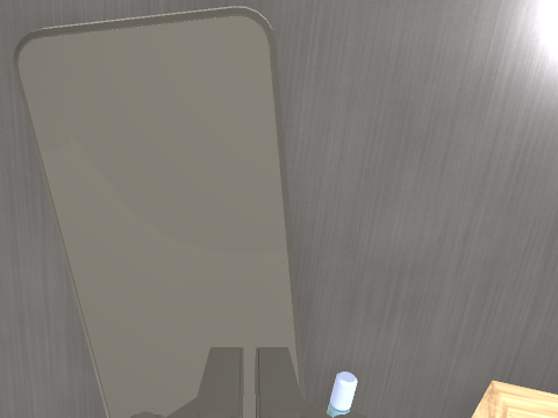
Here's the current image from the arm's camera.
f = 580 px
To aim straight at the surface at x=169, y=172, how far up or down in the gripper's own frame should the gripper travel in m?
0.041 metres up in the tool frame.

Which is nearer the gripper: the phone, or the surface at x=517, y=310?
the phone

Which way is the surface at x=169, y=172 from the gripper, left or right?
Going by the photo, left.

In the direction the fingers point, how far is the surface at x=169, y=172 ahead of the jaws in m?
The surface at x=169, y=172: 0.036 metres.

